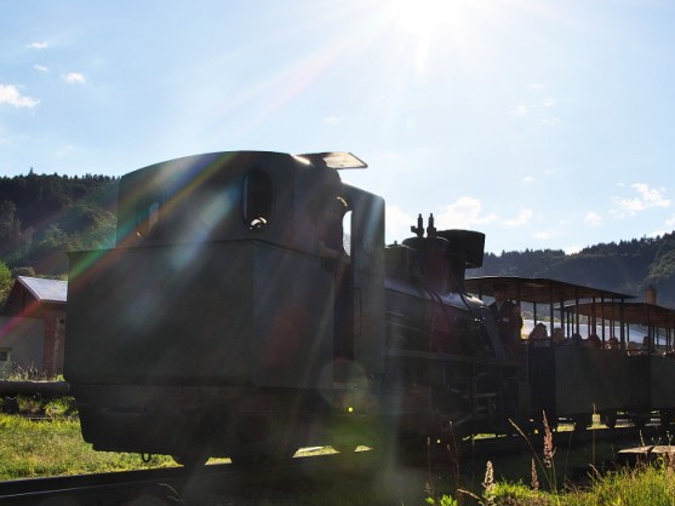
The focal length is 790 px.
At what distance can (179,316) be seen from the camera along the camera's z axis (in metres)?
7.40

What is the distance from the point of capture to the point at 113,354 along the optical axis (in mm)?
7742

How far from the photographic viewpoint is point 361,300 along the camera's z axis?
8445 millimetres

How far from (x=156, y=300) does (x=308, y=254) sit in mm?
1525

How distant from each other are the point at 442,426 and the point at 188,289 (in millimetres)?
4455

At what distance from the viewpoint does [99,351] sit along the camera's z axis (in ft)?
25.7

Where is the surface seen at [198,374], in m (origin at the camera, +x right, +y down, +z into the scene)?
(-1.26, 1.11, 7.20)

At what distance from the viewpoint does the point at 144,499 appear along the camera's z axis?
22.2 feet

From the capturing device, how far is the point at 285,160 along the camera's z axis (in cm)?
794

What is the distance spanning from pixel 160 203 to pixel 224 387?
222cm

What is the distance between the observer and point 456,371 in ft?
37.0

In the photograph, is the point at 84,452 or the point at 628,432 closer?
the point at 84,452

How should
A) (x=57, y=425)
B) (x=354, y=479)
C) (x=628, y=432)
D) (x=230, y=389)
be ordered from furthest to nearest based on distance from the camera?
(x=628, y=432)
(x=57, y=425)
(x=354, y=479)
(x=230, y=389)

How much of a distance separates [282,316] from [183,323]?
91cm

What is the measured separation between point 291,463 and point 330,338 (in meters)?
1.62

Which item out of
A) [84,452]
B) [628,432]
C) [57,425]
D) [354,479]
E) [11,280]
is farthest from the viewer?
[11,280]

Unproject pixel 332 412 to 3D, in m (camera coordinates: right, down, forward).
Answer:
(-0.05, 1.62, 7.96)

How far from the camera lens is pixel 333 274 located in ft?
27.1

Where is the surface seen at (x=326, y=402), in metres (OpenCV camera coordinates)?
(-0.11, 1.50, 7.87)

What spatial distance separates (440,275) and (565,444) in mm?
4001

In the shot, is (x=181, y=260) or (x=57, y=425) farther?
(x=57, y=425)

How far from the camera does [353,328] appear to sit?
8.25 metres

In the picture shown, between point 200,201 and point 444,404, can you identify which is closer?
point 200,201
